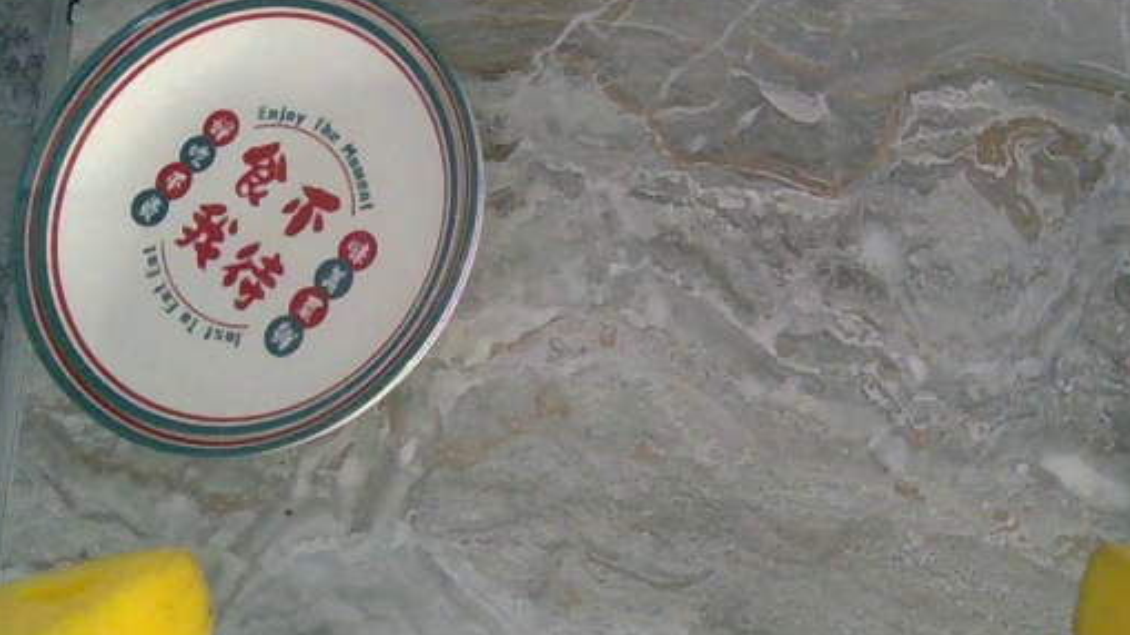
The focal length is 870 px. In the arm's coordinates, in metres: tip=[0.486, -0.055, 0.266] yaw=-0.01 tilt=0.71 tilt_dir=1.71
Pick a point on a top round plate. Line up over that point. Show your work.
Top round plate: pixel (249, 207)
Where the gripper would land: (720, 526)
Error right in the image ≈ -0.190 m
Error up in the image ≈ 0.126 m
Image right, in the arm's axes = (cos(yaw), sin(yaw)) = (cos(-0.01), sin(-0.01)) = (1.000, -0.010)
Image up, in the arm's axes = (-sin(yaw), cos(yaw)) = (0.010, 1.000)
Move = error right × image right + error up × image up = -0.190 × (1.000, -0.010) + 0.126 × (0.010, 1.000) = (-0.189, 0.128) m
New position = tip + move = (0.486, -0.055) + (-0.189, 0.128) = (0.297, 0.073) m
Distance to move = √((-0.189)² + 0.128²) = 0.228 m
Already lined up (within 0.02 m)? 0.228 ≥ 0.02, so no
